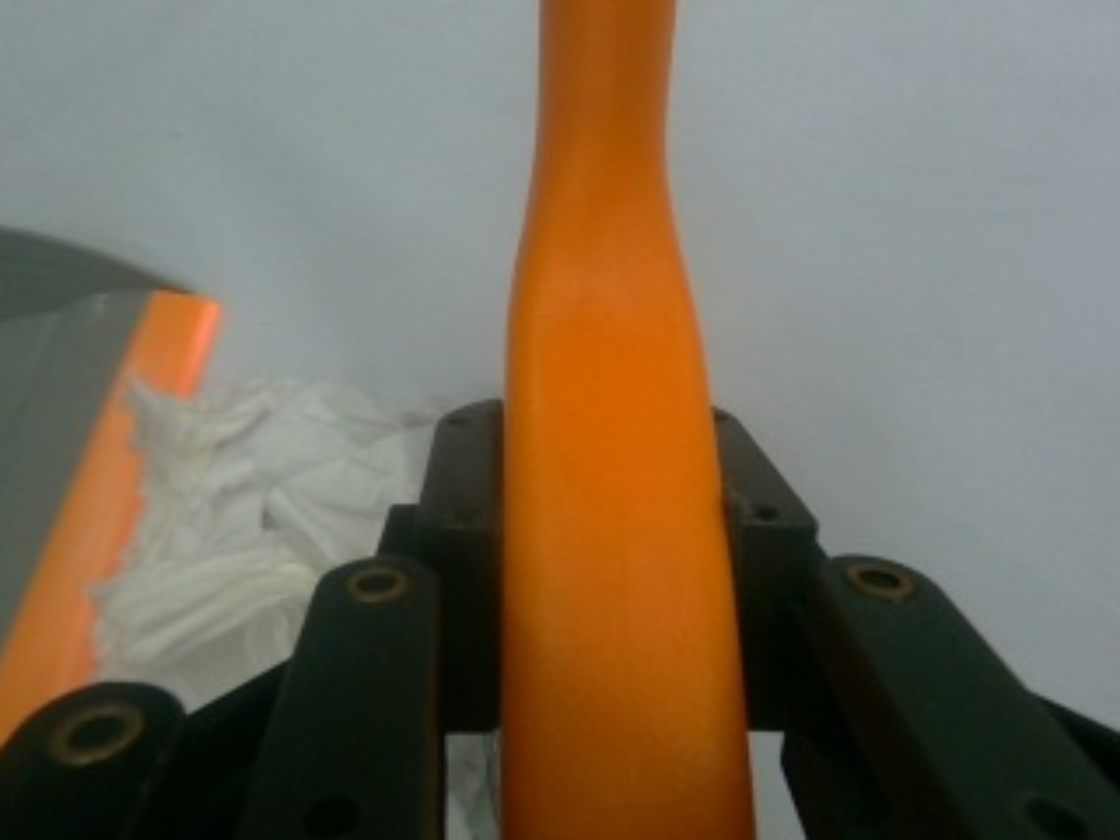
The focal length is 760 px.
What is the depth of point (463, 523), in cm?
7.8
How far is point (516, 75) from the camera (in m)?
0.22
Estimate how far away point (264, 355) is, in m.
0.18
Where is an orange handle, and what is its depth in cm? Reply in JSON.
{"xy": [624, 708], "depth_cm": 6.9}
